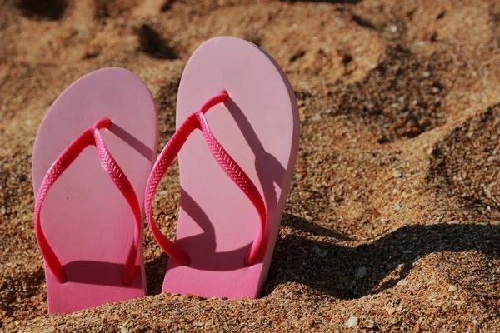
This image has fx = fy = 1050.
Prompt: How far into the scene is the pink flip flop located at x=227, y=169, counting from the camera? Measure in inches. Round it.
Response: 31in

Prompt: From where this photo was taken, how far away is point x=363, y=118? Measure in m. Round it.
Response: 1.01m

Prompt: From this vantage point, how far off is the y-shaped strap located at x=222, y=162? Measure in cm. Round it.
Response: 78cm

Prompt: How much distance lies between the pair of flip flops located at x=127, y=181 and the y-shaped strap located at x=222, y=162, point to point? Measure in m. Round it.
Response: 0.07m

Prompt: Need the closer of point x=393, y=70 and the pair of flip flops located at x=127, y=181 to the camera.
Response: The pair of flip flops located at x=127, y=181

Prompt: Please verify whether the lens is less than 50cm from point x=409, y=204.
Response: Nope

